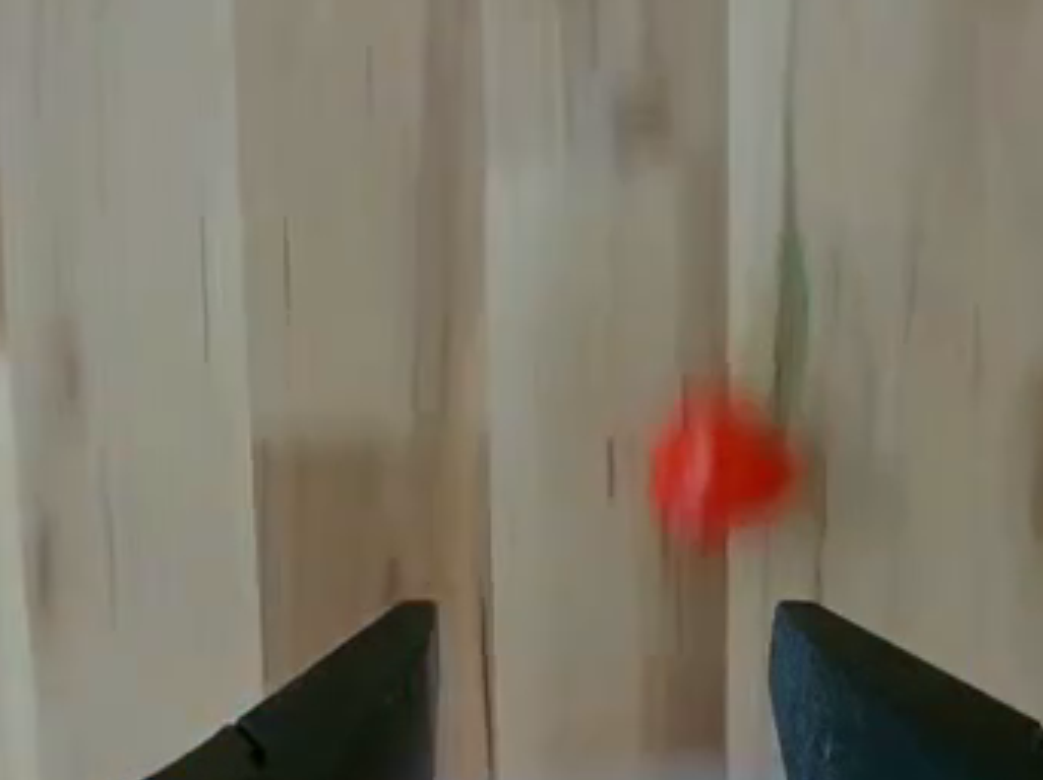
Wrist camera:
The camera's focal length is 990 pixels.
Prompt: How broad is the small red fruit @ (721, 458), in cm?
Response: 2.4 centimetres

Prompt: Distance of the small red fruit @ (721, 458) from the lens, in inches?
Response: 6.9 inches

